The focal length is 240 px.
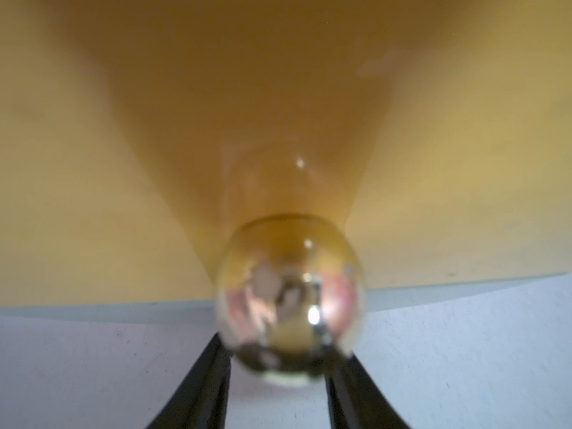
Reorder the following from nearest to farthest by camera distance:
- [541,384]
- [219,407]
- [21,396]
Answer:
[219,407], [21,396], [541,384]

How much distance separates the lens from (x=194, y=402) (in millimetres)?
62

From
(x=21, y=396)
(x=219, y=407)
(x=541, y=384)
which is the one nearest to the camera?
(x=219, y=407)

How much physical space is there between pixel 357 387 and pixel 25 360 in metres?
0.195

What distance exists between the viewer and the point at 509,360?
16.5cm

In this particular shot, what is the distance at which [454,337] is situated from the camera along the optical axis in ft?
0.553

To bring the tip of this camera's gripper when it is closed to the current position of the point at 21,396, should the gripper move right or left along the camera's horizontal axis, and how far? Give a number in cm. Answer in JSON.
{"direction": "left", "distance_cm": 14.7}

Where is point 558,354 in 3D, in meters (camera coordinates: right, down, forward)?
(0.181, 0.087, 0.170)

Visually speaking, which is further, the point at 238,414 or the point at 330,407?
the point at 238,414

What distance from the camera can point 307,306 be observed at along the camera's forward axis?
0.074m

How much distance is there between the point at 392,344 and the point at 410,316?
2.3cm

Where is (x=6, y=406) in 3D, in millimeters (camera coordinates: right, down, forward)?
(-158, 101, 130)

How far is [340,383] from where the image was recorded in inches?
3.00

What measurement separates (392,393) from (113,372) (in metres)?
0.169

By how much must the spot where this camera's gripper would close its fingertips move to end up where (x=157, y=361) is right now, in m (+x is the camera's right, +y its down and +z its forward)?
(-0.075, 0.036, 0.050)

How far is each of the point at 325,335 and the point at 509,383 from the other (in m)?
0.165

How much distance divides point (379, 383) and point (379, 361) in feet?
0.036

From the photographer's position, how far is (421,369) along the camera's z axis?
0.158 meters

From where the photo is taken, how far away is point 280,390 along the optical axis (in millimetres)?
146

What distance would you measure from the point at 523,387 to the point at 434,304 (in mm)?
63

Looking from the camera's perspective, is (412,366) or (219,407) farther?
(412,366)

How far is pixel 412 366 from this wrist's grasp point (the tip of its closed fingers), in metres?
0.112

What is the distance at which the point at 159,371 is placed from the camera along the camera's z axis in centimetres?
14.4

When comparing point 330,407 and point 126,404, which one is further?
point 126,404

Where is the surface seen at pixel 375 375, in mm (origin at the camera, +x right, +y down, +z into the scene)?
(55, 94, 154)

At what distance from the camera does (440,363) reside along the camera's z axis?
6.33 inches
